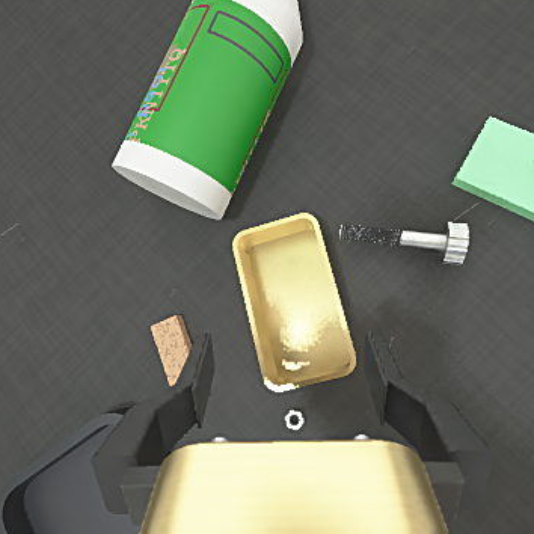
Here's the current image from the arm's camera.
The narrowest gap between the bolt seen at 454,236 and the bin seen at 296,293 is 1 cm.
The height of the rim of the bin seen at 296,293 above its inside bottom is 3 cm.
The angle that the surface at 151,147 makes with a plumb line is 89°.
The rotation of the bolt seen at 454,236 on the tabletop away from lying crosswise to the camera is 9°.
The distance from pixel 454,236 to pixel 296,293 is 10 cm.
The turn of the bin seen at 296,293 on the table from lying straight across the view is 76°.
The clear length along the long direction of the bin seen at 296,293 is 9 cm.
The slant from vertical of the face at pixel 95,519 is 90°.
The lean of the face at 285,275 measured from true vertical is 90°.
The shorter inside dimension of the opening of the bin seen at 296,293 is 5 cm.
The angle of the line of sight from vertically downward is 15°.
